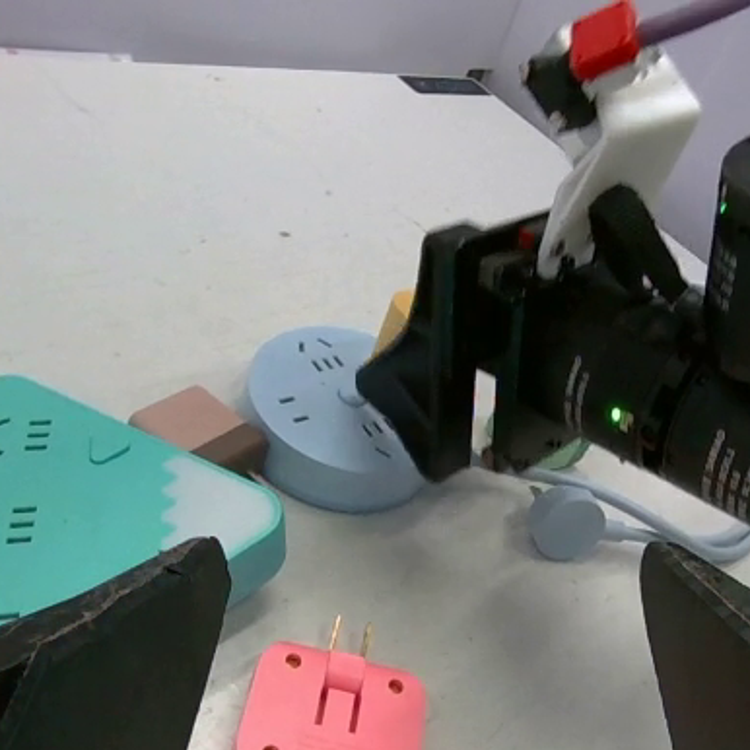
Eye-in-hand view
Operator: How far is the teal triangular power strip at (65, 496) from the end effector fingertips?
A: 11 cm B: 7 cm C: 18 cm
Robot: C
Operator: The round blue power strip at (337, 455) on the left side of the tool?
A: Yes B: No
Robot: A
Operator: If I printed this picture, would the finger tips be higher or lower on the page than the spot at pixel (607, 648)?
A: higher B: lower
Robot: A
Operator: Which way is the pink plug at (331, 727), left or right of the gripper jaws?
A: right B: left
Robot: B
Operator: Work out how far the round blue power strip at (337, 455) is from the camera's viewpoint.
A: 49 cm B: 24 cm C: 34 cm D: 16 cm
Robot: C
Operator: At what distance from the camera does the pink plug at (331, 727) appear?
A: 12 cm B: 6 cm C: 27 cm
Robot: C
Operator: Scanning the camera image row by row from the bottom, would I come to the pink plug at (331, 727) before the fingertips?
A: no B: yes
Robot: B
